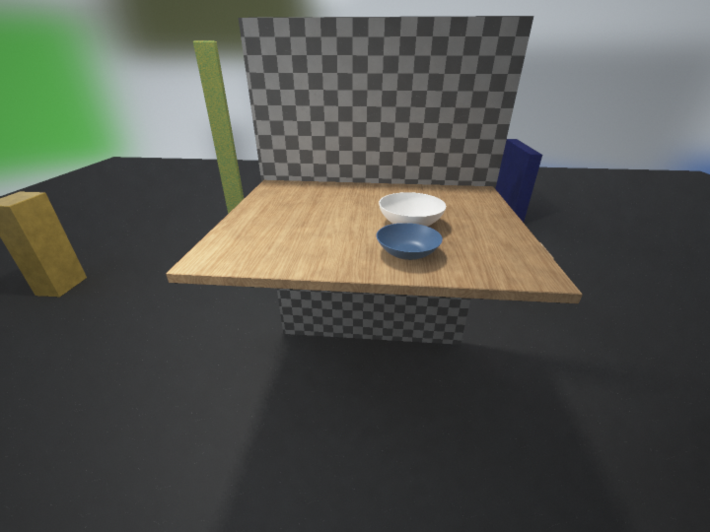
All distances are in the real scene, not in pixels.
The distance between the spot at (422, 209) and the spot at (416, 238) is 0.210m.
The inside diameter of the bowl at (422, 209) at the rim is 0.203m.
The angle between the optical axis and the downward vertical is 59°.
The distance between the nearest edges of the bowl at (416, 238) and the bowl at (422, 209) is 0.009m.
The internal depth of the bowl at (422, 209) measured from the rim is 0.063m.
